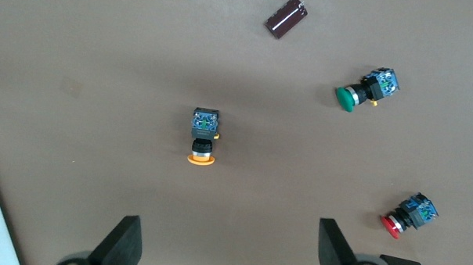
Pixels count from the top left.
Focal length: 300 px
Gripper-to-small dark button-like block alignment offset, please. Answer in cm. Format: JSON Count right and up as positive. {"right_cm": 6.6, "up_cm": 16.5}
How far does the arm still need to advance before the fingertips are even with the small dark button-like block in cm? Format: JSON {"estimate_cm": 24.6}
